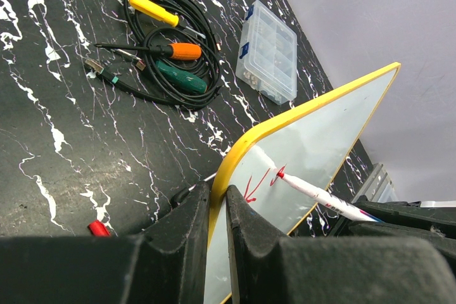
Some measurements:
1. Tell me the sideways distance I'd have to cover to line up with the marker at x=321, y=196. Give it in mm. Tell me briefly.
Probably 76 millimetres right.
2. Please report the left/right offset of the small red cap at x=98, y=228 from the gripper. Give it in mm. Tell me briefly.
About 131 millimetres left.
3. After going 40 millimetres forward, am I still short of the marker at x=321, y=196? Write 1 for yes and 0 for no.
0
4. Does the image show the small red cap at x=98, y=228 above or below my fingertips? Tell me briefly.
The small red cap at x=98, y=228 appears below the fingertips in the image.
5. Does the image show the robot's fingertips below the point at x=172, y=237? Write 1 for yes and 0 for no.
0.
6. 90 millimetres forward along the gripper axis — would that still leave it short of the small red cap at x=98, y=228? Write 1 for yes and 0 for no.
0
